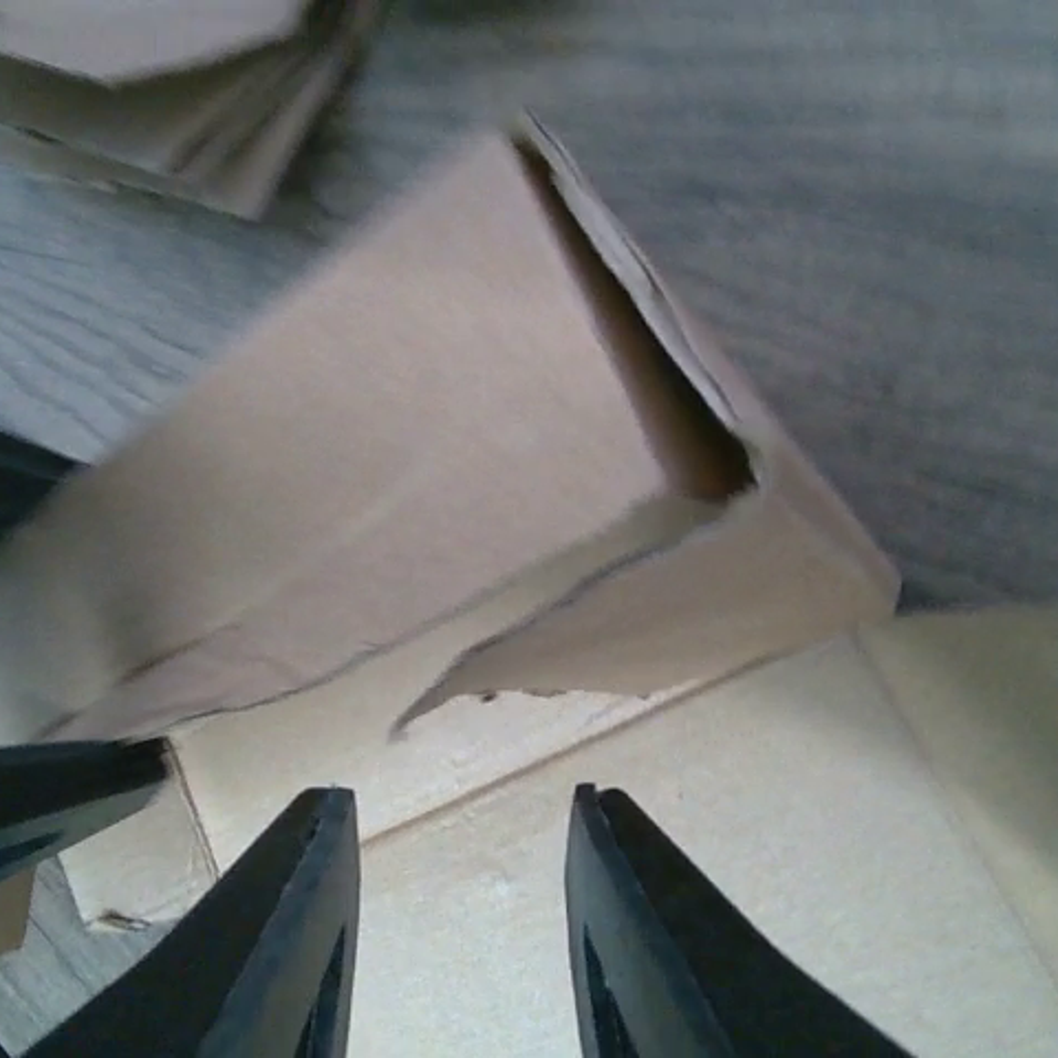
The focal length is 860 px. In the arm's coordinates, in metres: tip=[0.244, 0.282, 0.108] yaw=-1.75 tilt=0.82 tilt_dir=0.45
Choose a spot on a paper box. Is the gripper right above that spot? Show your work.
Paper box: at (474, 472)
Going straight down, the gripper lands at: (702, 779)
Gap right in the image ≈ 0.006 m (as if seen from straight overhead; perspective puts the point's pixel left of the landing spot)
Gap up in the image ≈ 0.040 m
Image right, in the arm's axes = (cos(yaw), sin(yaw)) = (cos(-1.75), sin(-1.75)) = (-0.178, -0.984)
Image up, in the arm's axes = (-sin(yaw), cos(yaw)) = (0.984, -0.178)
Move = gap right × image right + gap up × image up = 0.006 × (-0.178, -0.984) + 0.040 × (0.984, -0.178) = (0.038, -0.013) m
Goal = tip + move = (0.244, 0.282) + (0.038, -0.013) = (0.282, 0.269) m
Length of the move = √(0.038² + (-0.013)²) = 0.040 m
Lined up (within 0.02 m)? 0.040 ≥ 0.02, so no
